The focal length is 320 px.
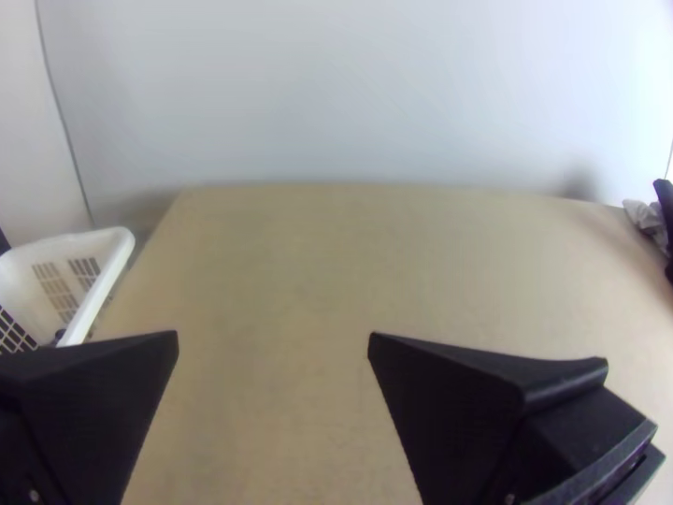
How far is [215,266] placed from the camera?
388mm

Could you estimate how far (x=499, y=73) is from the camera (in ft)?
1.761

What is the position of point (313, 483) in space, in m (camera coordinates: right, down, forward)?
(-0.008, 0.171, 0.196)

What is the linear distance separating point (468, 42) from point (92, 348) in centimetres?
70.2

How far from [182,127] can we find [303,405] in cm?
59.1

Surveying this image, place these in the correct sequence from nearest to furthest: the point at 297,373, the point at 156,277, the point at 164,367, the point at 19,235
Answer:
the point at 164,367 < the point at 297,373 < the point at 156,277 < the point at 19,235

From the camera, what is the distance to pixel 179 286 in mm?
356

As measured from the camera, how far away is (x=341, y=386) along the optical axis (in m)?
0.267

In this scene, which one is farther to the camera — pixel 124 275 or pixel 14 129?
pixel 14 129

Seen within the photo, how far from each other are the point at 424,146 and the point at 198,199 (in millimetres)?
461

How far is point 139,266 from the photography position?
0.380 meters

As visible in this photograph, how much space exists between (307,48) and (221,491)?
2.108ft

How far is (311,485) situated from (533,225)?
0.511m

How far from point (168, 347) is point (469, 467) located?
0.092 meters

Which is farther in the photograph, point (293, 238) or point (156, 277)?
point (293, 238)

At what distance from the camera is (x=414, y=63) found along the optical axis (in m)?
0.530

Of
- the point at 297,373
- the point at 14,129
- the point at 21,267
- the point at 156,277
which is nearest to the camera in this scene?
the point at 297,373

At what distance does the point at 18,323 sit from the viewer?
0.416 meters

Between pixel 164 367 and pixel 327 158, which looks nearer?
pixel 164 367

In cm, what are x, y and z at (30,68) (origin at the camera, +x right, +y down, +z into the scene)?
(-72.3, -48.3, 42.3)

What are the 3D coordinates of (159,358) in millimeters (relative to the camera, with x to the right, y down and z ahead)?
(-52, 32, 82)

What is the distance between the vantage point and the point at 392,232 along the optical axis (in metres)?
0.454

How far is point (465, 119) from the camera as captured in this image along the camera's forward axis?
1.966ft
